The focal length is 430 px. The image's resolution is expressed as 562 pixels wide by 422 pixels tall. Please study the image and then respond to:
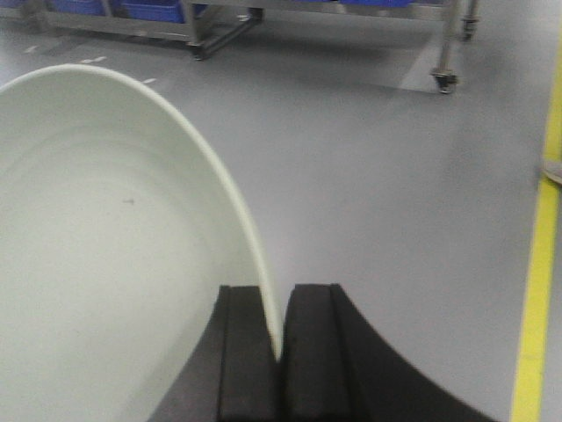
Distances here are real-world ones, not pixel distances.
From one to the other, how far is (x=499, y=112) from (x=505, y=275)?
0.928 m

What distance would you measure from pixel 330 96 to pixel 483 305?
1.309 meters

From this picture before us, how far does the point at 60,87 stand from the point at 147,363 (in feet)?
0.346

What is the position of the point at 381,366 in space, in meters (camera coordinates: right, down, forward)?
(0.018, 0.031, 0.079)

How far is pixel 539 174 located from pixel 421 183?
0.409m

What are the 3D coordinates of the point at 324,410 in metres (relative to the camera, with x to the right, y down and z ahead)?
(0.008, 0.038, 0.076)

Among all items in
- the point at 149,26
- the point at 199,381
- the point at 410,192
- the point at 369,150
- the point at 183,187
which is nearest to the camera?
the point at 199,381

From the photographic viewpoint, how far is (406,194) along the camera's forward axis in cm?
154.5

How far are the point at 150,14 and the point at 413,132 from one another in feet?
6.187

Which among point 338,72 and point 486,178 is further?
point 338,72

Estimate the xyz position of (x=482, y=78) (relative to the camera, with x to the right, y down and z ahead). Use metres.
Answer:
(0.984, -0.568, 2.130)

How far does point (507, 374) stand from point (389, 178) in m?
0.786

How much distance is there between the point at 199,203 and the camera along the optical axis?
15.0cm

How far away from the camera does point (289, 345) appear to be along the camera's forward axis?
92 millimetres

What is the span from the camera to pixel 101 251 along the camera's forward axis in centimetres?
17.7

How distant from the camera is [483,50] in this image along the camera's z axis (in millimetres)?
2365

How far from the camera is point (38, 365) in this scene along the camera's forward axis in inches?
7.05

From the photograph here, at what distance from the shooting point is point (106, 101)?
0.154 metres

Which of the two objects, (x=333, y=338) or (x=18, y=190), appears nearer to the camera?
(x=333, y=338)

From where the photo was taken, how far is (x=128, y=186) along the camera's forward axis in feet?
0.562

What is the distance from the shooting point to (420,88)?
213.4 cm

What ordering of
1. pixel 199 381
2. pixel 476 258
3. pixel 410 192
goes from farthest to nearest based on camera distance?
pixel 410 192
pixel 476 258
pixel 199 381

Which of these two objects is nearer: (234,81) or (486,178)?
(486,178)
